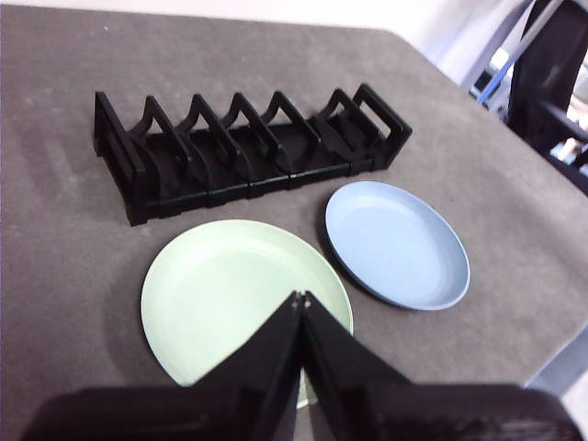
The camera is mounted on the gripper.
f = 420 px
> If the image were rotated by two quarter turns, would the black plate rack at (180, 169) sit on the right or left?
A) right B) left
A)
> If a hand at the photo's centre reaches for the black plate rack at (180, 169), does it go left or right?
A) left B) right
A)
